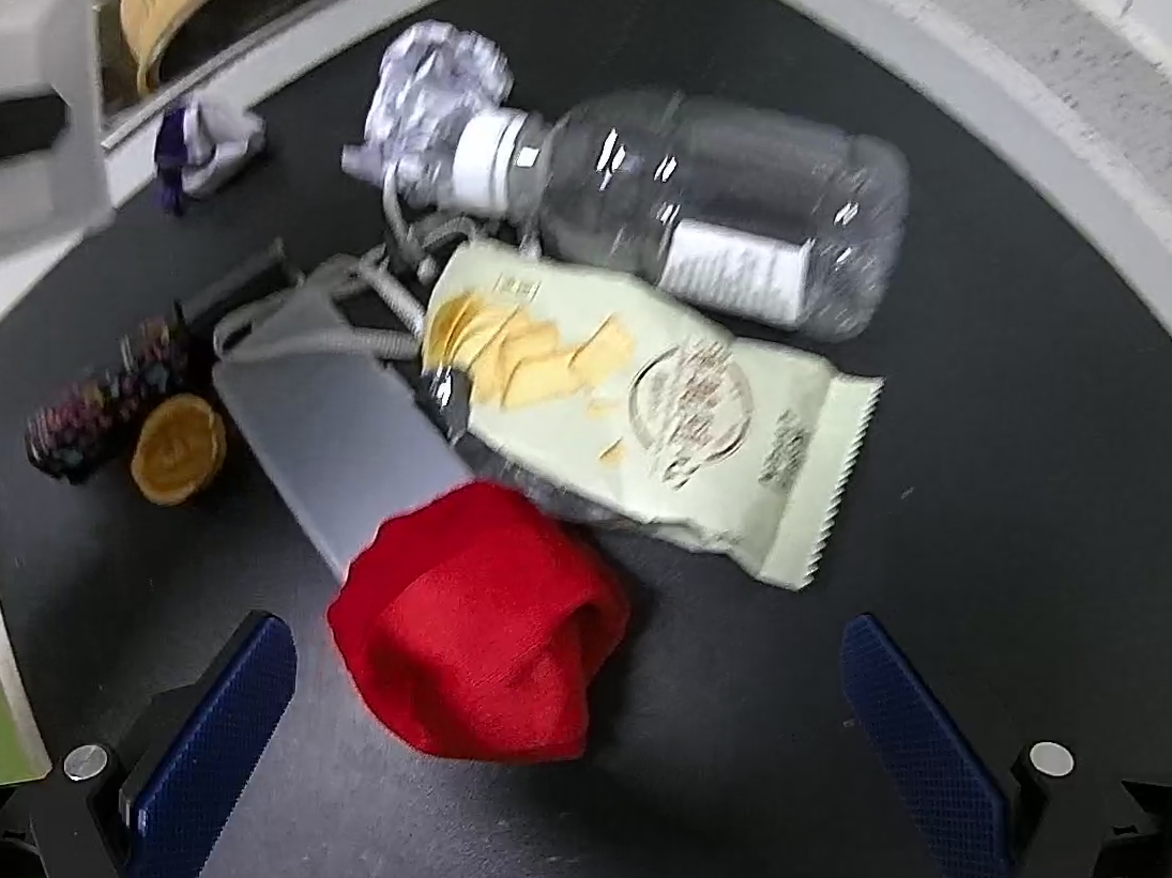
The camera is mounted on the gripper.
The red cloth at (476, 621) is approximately 6.1 centimeters in width.
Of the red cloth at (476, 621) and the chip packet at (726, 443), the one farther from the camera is the chip packet.
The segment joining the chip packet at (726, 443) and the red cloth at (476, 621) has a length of 7.3 centimeters.
